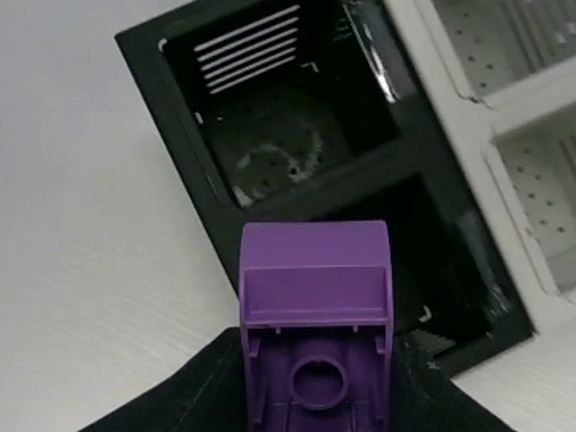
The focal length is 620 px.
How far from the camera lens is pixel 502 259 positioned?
0.840 feet

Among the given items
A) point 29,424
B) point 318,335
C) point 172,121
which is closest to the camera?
point 318,335

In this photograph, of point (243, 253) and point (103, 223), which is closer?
point (243, 253)

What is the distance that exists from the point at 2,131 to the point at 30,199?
0.145 ft

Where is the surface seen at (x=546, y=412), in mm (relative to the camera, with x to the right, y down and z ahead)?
(165, 125, 374)

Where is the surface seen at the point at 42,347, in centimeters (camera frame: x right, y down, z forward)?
(-14.6, 7.8, 37.5)

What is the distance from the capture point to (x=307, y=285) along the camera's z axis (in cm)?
13.4

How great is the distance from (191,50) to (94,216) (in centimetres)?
14.7

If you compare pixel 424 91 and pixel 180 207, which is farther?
pixel 180 207

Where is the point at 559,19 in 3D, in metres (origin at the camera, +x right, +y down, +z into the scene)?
(0.134, -0.097, 0.305)

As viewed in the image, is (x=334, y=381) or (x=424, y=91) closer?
(x=334, y=381)

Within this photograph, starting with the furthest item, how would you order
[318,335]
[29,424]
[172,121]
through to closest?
[29,424] → [172,121] → [318,335]

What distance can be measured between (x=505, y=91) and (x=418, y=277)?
0.121 metres

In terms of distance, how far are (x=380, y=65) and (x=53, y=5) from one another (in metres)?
0.232

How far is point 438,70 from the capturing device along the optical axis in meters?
0.262

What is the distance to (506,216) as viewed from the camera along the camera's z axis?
10.07 inches

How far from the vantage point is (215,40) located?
0.280m

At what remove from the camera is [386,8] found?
26.7 cm

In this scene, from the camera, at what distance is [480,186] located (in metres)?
0.257

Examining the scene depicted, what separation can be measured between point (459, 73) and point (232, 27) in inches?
3.88

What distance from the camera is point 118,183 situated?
386mm

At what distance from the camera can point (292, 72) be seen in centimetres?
36.4

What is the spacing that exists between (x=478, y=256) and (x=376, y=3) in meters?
0.114
